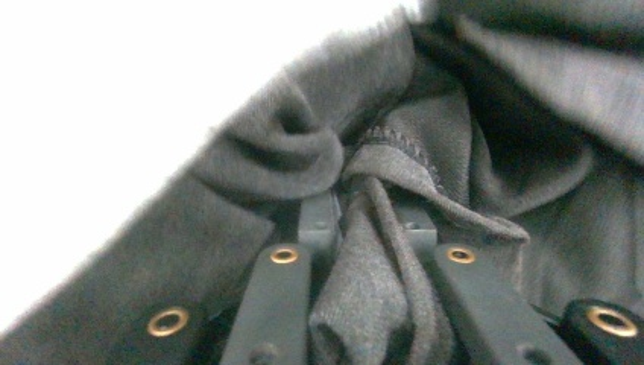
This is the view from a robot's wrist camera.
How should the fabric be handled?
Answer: Grip it firmly but pull gently
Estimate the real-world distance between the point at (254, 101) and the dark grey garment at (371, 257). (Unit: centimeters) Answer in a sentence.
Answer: The point at (254, 101) and the dark grey garment at (371, 257) sit about 4.7 centimetres from each other.
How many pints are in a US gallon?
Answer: Eight pints
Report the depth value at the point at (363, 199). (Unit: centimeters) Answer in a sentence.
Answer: From the viewpoint of this photo, the point at (363, 199) is 8.9 centimetres away.
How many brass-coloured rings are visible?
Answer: Four
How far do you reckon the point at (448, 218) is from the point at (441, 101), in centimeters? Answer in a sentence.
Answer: The point at (448, 218) and the point at (441, 101) are 3.9 centimetres apart.
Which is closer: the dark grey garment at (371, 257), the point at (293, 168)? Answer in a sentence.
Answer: Checking the dark grey garment at (371, 257) against the point at (293, 168), the one with less depth is the dark grey garment at (371, 257).
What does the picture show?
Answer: A robot gripper with brass-coloured rings is holding a bunched-up piece of dark grey fabric, with a bright white area at the upper left.
